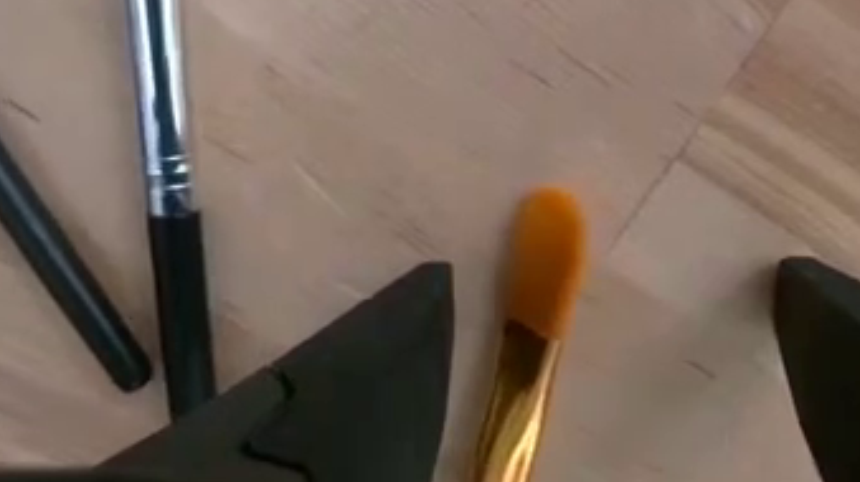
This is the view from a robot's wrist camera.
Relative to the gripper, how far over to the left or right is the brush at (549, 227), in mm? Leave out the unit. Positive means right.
-11
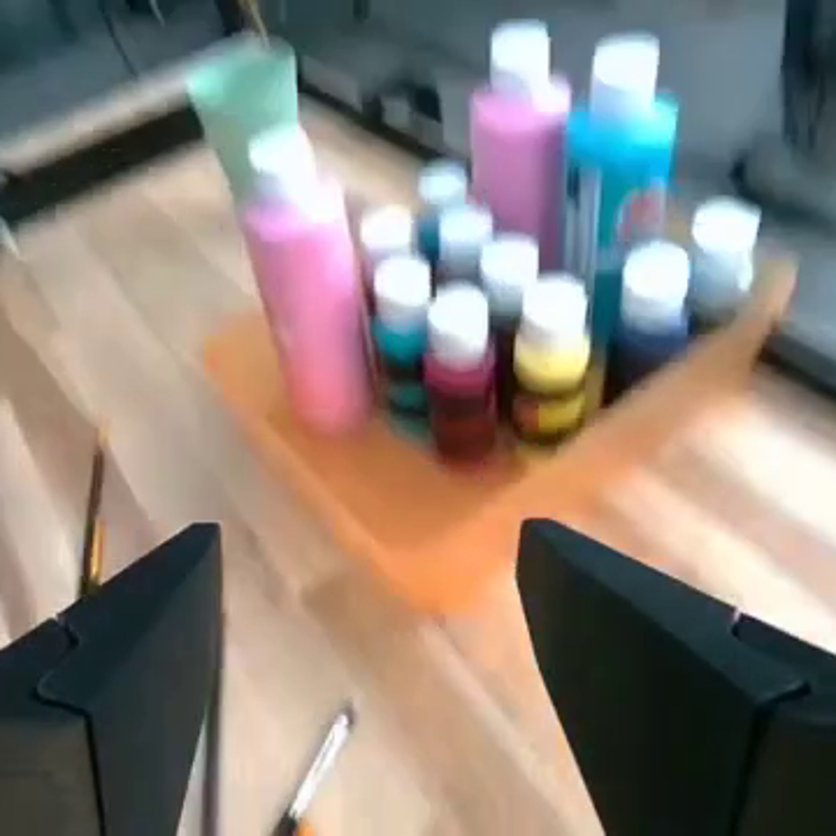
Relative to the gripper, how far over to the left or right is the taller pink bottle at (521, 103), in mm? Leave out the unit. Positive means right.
+90
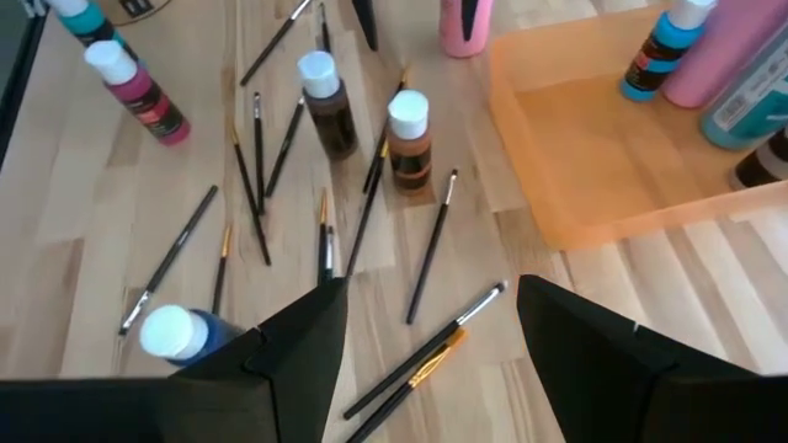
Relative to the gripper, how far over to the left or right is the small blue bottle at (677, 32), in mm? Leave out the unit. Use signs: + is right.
+209
